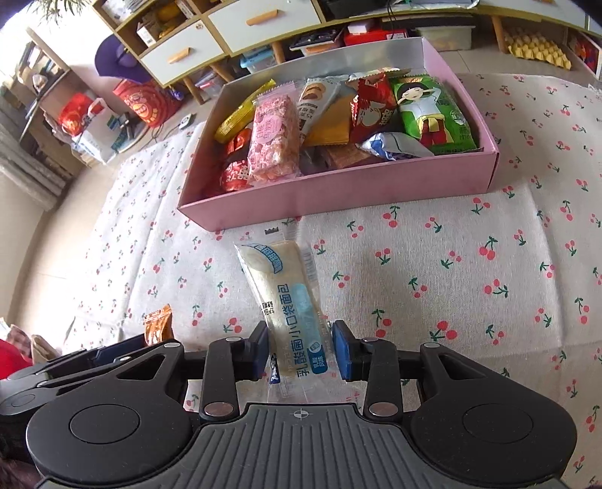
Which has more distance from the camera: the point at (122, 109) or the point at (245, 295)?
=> the point at (122, 109)
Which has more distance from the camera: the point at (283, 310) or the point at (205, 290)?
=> the point at (205, 290)
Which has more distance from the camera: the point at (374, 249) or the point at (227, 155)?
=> the point at (227, 155)
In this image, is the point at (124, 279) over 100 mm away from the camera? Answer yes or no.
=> yes
